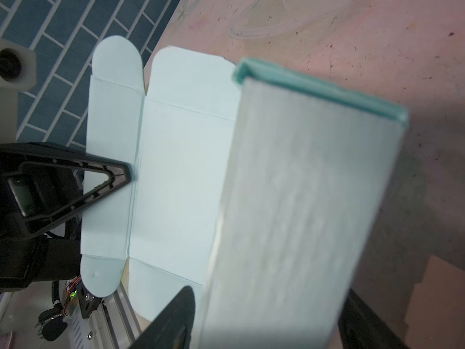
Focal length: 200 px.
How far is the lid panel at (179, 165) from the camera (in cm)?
16.9
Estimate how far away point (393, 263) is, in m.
0.138
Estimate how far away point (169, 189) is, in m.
0.171
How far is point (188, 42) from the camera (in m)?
0.426
